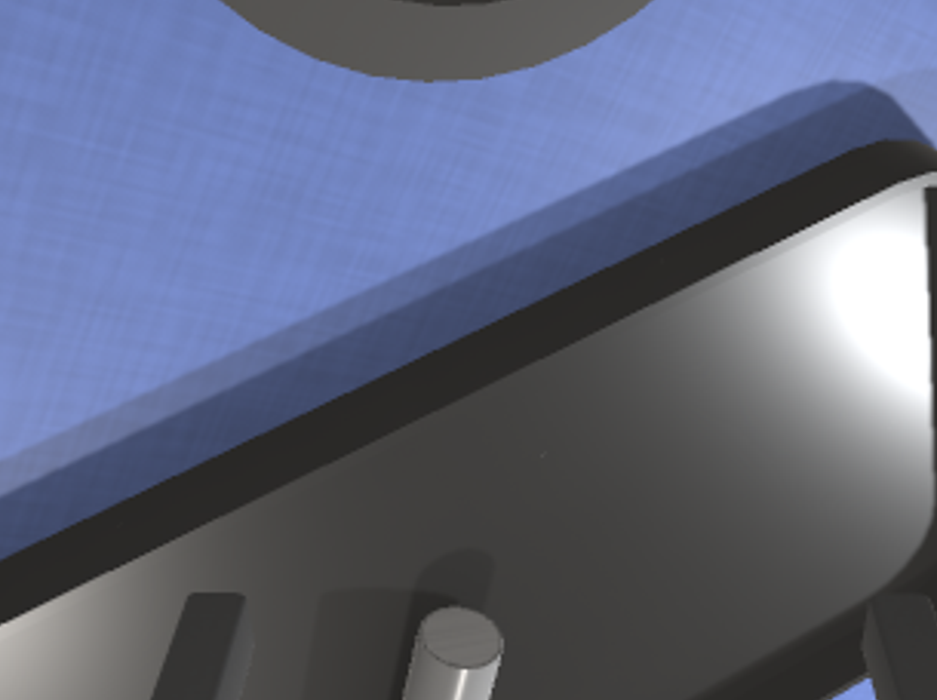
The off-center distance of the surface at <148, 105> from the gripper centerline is 2.4in to the left.
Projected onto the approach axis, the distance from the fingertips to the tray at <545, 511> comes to 4.5in.
